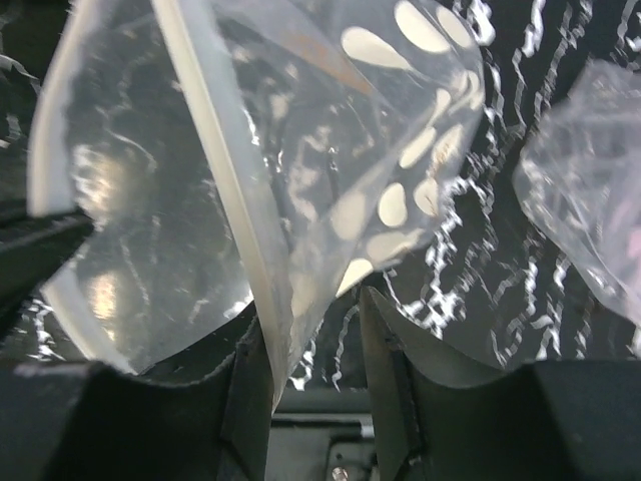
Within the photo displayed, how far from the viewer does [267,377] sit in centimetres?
11.5

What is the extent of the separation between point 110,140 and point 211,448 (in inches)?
12.02

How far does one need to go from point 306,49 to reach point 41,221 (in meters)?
0.249

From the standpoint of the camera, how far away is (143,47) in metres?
0.295

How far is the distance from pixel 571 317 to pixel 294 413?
30.8 centimetres

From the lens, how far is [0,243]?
0.112 metres

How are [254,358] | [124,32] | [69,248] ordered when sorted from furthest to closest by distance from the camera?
1. [124,32]
2. [69,248]
3. [254,358]

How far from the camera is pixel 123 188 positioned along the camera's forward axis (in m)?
0.312

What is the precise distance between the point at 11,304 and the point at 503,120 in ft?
1.237

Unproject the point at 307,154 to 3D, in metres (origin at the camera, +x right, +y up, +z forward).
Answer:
(-0.014, 0.075, 0.328)

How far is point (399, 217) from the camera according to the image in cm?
34.9

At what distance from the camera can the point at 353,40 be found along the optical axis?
314 mm

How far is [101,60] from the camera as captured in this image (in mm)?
291

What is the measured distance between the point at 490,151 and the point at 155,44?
0.297 meters

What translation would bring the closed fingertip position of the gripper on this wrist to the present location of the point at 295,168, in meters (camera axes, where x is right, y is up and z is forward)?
(-0.022, 0.083, 0.179)

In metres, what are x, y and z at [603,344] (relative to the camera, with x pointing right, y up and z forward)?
(0.311, -0.111, 0.432)

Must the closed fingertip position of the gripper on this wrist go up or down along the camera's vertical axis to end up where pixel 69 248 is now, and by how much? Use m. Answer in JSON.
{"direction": "up", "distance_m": 0.018}

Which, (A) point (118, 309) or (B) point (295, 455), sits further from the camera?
(B) point (295, 455)

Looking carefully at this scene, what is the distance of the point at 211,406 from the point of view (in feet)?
0.200

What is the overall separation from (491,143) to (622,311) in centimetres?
21.5

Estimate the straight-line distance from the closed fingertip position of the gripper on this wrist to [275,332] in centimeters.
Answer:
3.2

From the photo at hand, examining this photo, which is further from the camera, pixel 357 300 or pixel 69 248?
pixel 357 300

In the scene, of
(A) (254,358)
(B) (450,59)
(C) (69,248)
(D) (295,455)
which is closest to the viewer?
(A) (254,358)

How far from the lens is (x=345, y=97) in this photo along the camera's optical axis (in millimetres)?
323

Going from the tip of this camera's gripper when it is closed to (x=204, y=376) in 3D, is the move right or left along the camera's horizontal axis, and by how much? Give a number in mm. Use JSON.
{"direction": "left", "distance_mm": 19}

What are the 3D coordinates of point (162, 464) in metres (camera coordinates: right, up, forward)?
(-0.021, -0.029, 0.051)

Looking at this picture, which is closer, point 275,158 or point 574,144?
point 275,158
